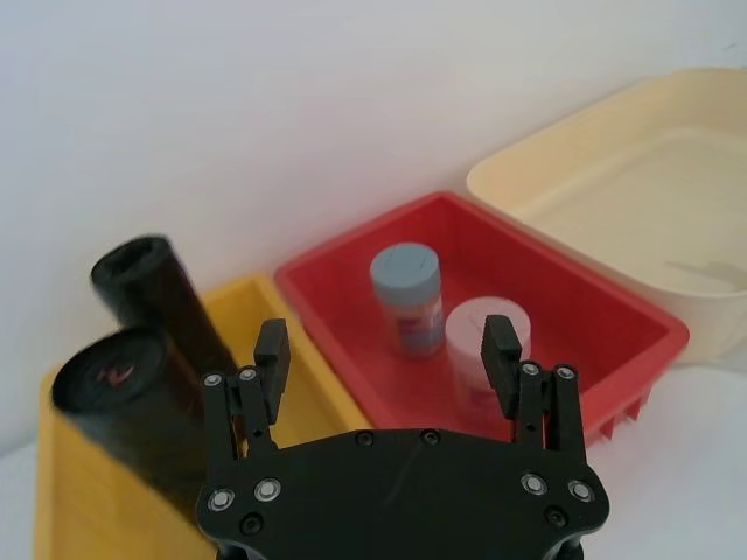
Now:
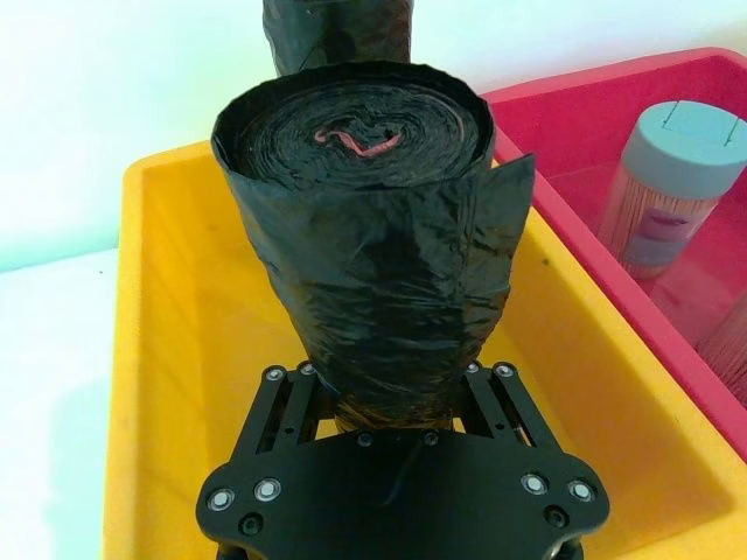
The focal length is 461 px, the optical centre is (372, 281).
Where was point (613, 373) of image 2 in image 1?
hidden
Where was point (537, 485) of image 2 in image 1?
on the gripper
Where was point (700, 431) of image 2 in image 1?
hidden
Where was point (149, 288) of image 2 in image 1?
[61, 463]
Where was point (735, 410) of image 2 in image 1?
hidden
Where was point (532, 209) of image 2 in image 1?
[309, 341]
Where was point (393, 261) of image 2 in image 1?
[123, 430]
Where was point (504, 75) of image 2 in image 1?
[305, 240]
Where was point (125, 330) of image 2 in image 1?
[42, 499]
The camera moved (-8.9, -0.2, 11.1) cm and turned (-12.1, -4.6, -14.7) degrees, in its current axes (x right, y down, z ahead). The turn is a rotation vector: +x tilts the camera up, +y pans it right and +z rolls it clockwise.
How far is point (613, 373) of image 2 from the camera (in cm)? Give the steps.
Same point in image 1: hidden, so can't triangulate
Estimated depth ~ 16.1 cm
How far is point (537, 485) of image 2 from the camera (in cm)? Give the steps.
Same point in image 1: it moves with the camera, so can't triangulate
Estimated depth ~ 9.9 cm
